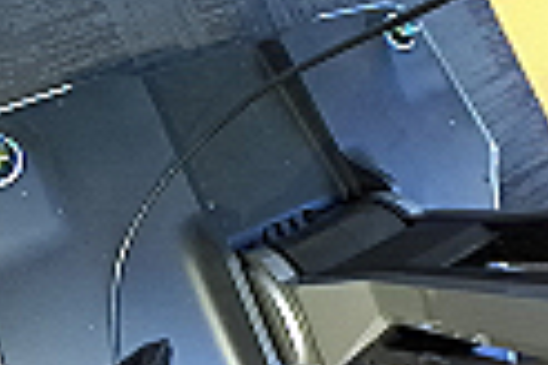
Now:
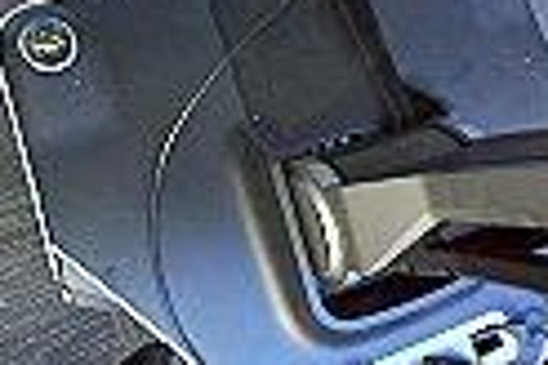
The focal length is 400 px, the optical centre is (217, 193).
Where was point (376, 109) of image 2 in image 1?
[323, 183]
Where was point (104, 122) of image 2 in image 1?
[55, 232]
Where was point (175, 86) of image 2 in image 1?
[127, 187]
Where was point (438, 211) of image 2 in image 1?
[390, 315]
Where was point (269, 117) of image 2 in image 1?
[223, 205]
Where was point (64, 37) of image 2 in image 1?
[8, 152]
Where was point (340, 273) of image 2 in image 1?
out of view
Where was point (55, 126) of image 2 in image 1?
[3, 243]
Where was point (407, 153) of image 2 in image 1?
[357, 237]
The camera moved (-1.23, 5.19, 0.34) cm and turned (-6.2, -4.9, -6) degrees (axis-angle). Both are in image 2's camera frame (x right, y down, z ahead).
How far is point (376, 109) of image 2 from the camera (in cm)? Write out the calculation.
Same point in image 1: (323, 183)
Lens distortion: small
With the camera's turn undone = (323, 183) rotated by (6.2, 4.9, 6) degrees = (364, 152)
Shift in y = 152 − 109 = 43 px
Pixels from centre = 152 − 193 = -41 px
Depth = (focal length × move down − pixels from centre × move ahead) / shift = (400 × 5.19 − (-41) × 0.34) / 43 = (2076 − (-13.94)) / 43 = 2089.94 / 43 = 48.6 cm
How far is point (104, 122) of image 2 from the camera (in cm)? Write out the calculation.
Same point in image 1: (55, 232)
Lens distortion: small
With the camera's turn undone = (55, 232) rotated by (6.2, 4.9, 6) degrees = (93, 173)
Shift in y = 173 − 122 = 51 px
Pixels from centre = 173 − 193 = -20 px
Depth = (focal length × move down − pixels from centre × move ahead) / shift = (400 × 5.19 − (-20) × 0.34) / 51 = (2076 − (-6.8)) / 51 = 2082.8 / 51 = 40.8 cm
